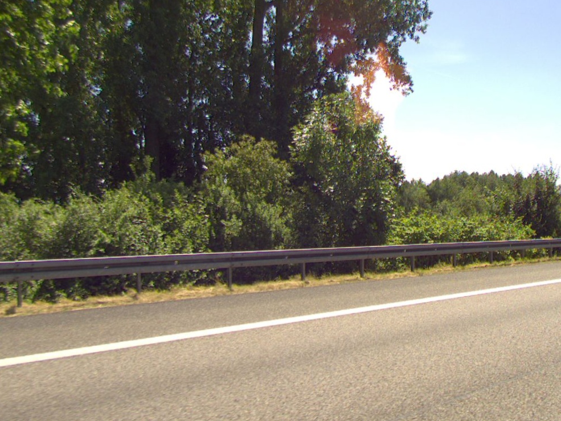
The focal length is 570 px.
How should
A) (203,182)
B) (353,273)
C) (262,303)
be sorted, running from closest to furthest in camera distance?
(262,303) → (353,273) → (203,182)

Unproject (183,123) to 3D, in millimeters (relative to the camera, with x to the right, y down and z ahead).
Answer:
(-5872, -5152, 35292)

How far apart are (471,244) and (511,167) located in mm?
10406

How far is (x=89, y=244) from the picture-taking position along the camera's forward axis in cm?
1242

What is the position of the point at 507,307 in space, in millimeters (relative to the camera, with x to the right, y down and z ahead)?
(3641, 1498, 8812)

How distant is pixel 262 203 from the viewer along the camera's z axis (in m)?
15.0

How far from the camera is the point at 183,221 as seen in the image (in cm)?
1441

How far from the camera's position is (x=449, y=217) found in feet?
65.4

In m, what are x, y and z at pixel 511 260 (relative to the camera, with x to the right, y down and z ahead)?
(7.60, 1.56, 18.07)

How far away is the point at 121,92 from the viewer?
2985 cm

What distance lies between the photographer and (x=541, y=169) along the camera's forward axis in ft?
80.9

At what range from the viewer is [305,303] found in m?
9.27

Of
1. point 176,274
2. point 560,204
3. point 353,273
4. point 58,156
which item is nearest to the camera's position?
point 176,274

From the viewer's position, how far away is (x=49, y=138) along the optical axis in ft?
102

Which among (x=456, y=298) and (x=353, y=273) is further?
(x=353, y=273)

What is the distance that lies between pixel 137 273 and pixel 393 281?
5.68m

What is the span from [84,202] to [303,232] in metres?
6.20

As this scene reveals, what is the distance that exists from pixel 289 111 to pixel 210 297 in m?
29.4

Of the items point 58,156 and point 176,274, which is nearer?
point 176,274

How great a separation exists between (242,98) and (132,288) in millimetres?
20382

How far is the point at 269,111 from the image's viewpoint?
122ft

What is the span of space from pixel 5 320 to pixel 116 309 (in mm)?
1518
